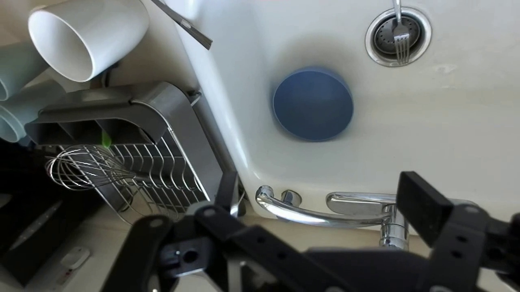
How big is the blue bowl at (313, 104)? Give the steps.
Physical size ≈ 16.9 cm
Edges: (292, 73), (335, 136)
Apparent size = √((335 − 292)² + (136 − 73)²) = 76 px
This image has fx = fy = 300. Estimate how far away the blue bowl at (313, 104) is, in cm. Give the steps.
Distance from the camera = focal length × physical size / apparent size = 300 × 16.9 / 76 = 66.7 cm
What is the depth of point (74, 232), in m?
0.925
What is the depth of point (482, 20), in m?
0.495
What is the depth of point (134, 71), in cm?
57.1
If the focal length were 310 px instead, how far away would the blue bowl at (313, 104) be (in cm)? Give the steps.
Distance from the camera = focal length × physical size / apparent size = 310 × 16.9 / 76 = 68.9 cm
